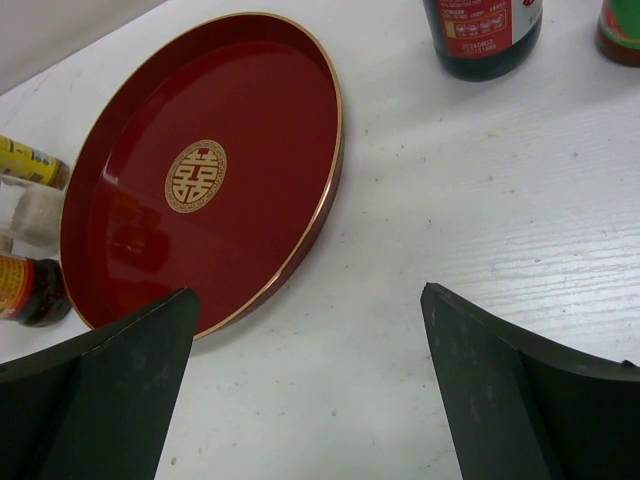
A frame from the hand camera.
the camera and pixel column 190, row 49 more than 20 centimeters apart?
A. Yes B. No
A. Yes
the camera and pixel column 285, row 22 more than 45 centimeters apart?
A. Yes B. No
B. No
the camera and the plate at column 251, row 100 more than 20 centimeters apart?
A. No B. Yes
B. Yes
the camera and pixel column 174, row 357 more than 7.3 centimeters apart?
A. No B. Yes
B. Yes
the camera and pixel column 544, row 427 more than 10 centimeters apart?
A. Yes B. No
B. No
